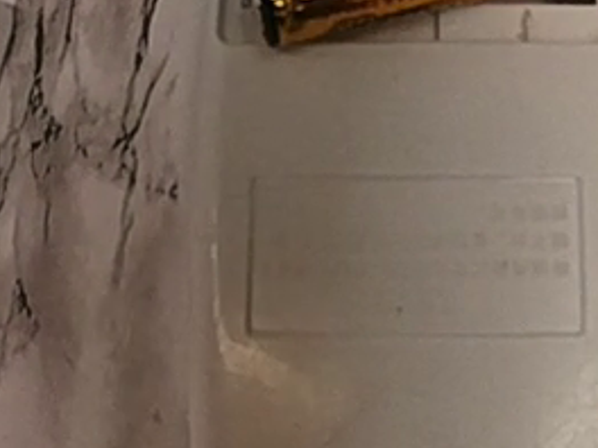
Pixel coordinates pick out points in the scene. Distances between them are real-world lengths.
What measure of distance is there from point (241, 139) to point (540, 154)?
34 millimetres

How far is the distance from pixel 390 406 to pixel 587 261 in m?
0.027

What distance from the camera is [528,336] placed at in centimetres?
8.0

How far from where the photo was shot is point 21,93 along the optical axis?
15.1 cm

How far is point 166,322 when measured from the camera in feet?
0.445

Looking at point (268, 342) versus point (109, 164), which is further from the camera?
point (109, 164)

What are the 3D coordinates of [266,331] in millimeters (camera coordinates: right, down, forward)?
(-4, 12, 85)

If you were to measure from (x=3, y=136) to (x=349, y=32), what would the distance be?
9.6 cm

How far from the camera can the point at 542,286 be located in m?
0.080

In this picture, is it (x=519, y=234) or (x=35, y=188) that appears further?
(x=35, y=188)

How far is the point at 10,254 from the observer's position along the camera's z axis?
15.3cm

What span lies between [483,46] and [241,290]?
39 mm

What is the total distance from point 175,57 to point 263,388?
7.1 centimetres

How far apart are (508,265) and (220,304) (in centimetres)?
3.3

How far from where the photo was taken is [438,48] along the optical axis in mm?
85

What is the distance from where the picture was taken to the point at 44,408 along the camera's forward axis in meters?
0.149

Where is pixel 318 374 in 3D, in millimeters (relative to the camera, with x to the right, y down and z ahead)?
(2, 17, 84)

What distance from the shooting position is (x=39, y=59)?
0.149 meters

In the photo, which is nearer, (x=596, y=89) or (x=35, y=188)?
(x=596, y=89)

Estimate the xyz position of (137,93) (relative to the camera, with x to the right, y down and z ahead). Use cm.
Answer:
(-3.0, -2.4, 13.8)

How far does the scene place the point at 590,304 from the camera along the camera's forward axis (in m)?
0.079
